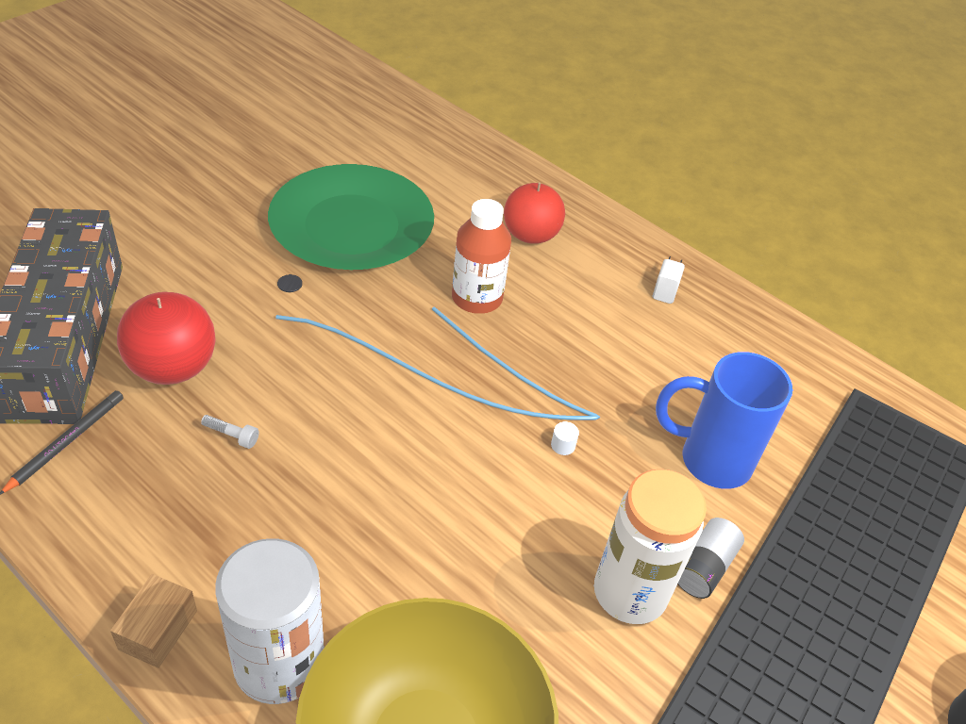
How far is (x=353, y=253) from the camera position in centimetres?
102.2

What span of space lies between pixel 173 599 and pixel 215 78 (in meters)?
0.743

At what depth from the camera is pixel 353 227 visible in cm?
104.9

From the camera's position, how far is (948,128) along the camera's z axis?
2.444 meters

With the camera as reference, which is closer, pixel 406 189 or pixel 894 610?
pixel 894 610

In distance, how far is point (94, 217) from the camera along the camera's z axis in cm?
91.9

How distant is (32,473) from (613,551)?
47.8cm

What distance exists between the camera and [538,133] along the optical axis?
226.9 cm

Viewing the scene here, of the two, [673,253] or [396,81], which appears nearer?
[673,253]

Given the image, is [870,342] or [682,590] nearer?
[682,590]

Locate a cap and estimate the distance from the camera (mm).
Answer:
(564,438), 859 mm

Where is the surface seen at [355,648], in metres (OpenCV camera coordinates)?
(-0.092, 0.205, 0.699)

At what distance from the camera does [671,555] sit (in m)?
0.686

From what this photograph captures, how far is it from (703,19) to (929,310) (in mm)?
1163

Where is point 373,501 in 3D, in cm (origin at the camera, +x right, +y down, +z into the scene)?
(-9.3, 11.8, 82.1)

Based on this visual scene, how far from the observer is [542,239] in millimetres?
1040

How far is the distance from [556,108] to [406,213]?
1.379m

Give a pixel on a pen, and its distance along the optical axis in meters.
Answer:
(62, 441), 0.823 meters

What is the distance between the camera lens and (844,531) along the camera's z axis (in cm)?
82.4
